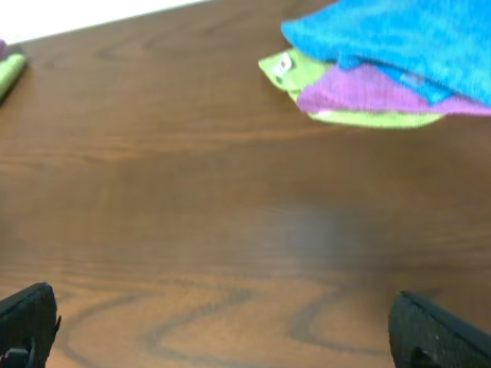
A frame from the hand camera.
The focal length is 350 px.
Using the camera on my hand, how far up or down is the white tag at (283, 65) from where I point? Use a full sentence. For the arm to point straight at the white tag at (283, 65), its up/down shift in the gripper's own frame is 3.3 cm up.
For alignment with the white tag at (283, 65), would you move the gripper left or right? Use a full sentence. The white tag at (283, 65) lies to the gripper's right.
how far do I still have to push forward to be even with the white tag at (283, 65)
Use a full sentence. The gripper's remaining advance to be level with the white tag at (283, 65) is 39.9 cm.
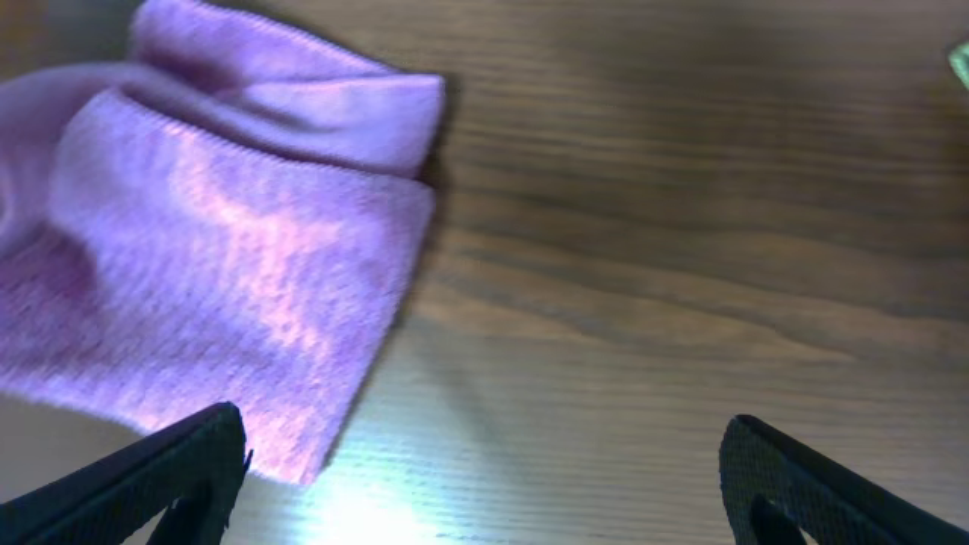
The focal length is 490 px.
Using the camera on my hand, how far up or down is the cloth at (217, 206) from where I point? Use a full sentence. For the arm to point straight at the cloth at (217, 206), its up/down shift in the gripper's own frame is 1.9 cm up.
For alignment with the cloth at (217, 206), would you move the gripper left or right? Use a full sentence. The cloth at (217, 206) lies to the gripper's left.
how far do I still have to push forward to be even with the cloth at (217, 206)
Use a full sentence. The gripper's remaining advance to be level with the cloth at (217, 206) is 9.8 cm.
